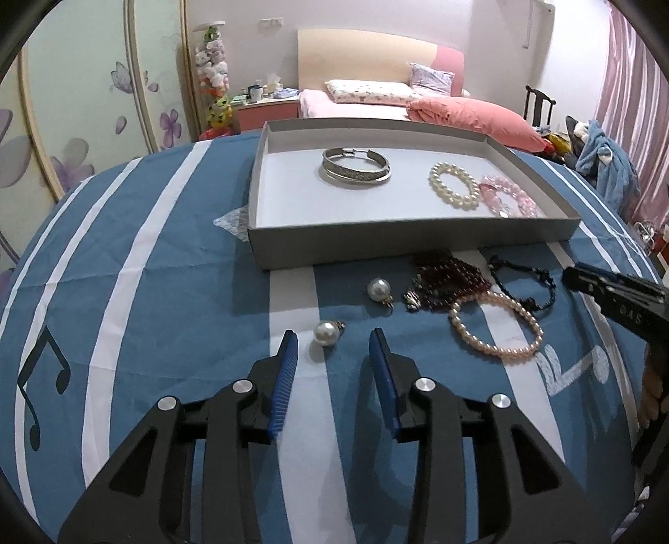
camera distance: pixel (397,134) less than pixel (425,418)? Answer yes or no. no
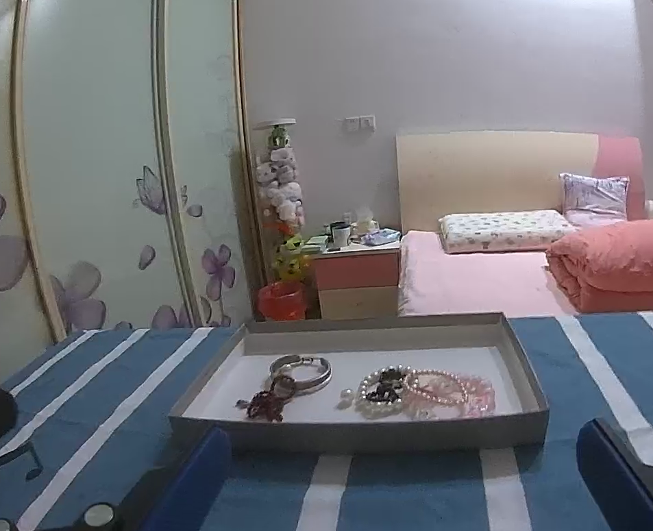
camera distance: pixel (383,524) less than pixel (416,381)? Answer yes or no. yes
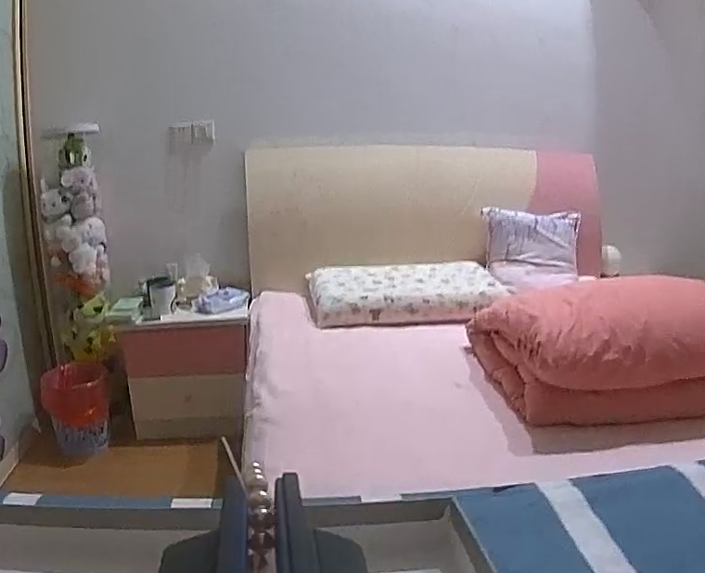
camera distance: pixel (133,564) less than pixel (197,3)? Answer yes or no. yes
